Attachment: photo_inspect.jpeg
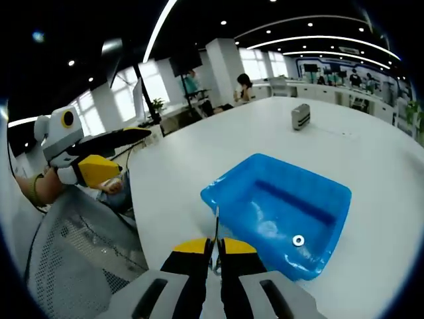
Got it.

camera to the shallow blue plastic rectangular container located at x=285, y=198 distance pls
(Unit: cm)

Approx. 19.1 cm

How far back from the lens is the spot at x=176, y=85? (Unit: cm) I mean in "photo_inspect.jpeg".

Approx. 364.7 cm

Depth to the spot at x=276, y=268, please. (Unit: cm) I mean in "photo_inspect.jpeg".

Approx. 11.5 cm

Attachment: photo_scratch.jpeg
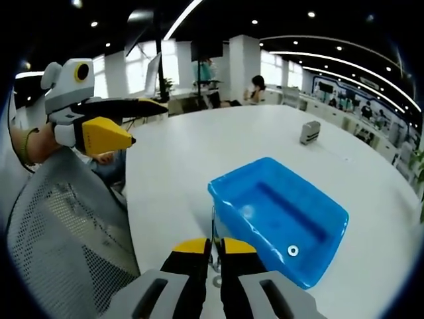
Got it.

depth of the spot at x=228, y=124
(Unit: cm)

Approx. 50.4 cm

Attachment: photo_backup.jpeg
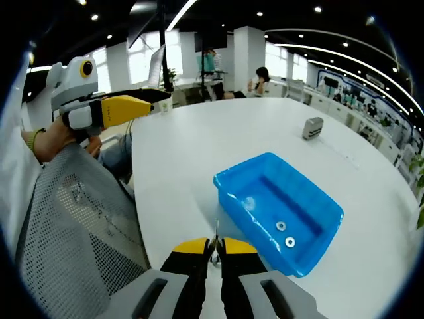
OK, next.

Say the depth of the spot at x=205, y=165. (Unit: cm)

Approx. 28.9 cm

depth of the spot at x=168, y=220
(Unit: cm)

Approx. 19.4 cm

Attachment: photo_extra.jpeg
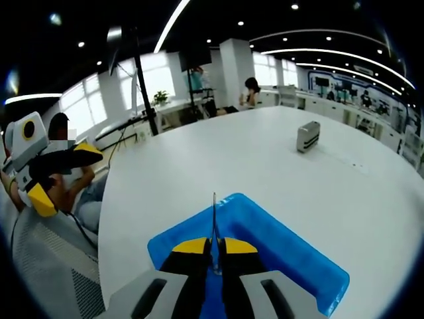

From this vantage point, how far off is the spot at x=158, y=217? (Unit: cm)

Approx. 21.1 cm

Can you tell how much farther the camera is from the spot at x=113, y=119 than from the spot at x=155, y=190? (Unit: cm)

Approx. 271.0 cm

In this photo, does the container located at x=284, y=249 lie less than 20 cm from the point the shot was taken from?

Yes

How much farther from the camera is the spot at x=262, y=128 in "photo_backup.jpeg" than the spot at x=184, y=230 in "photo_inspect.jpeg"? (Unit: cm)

23.0 cm

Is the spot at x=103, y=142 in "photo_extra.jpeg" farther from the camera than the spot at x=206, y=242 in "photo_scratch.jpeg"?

Yes

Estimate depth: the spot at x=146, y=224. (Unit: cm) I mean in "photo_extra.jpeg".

Approx. 19.9 cm

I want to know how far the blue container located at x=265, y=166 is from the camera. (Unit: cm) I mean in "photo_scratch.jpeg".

Approx. 21.7 cm

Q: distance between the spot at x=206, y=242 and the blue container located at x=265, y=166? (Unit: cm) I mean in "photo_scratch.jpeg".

Approx. 16.4 cm

